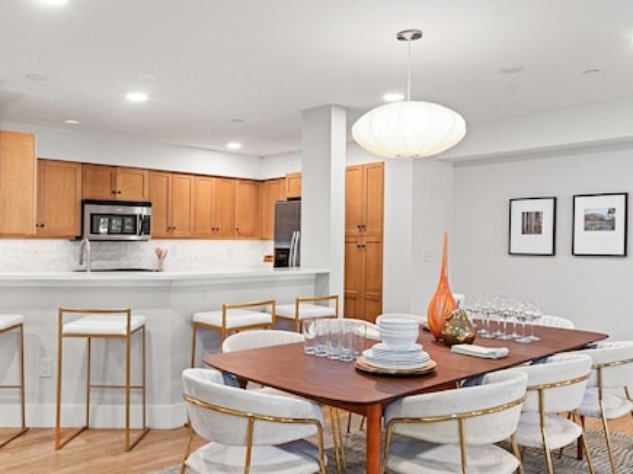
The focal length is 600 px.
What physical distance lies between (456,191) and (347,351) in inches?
149

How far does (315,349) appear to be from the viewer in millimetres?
2887

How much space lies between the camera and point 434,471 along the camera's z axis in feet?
7.18

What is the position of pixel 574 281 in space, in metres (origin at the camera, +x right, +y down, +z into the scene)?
(2.27, 0.39, 5.31)

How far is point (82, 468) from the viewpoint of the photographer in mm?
3280

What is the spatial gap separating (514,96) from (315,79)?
1.58m

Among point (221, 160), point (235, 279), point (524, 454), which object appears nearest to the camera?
point (524, 454)

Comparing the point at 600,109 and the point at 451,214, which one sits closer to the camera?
the point at 600,109

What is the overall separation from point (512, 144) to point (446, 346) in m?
2.79

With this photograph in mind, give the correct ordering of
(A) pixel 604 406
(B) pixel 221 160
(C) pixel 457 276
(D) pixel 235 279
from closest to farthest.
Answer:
(A) pixel 604 406, (D) pixel 235 279, (C) pixel 457 276, (B) pixel 221 160

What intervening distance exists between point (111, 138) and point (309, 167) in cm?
265

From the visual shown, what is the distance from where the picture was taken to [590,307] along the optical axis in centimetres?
521

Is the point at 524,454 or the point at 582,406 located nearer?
the point at 582,406

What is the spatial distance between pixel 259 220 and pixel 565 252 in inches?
157

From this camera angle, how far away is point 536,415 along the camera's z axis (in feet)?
9.31

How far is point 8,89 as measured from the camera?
174 inches

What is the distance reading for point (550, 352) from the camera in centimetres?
298

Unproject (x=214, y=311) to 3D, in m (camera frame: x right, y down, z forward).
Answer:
(-0.73, 0.53, 4.23)

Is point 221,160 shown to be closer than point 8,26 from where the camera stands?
No

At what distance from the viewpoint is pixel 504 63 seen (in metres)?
3.72

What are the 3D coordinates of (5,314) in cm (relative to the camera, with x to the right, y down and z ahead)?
(-208, 52, 393)

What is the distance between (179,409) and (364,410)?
2342 millimetres

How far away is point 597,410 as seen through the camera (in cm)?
296
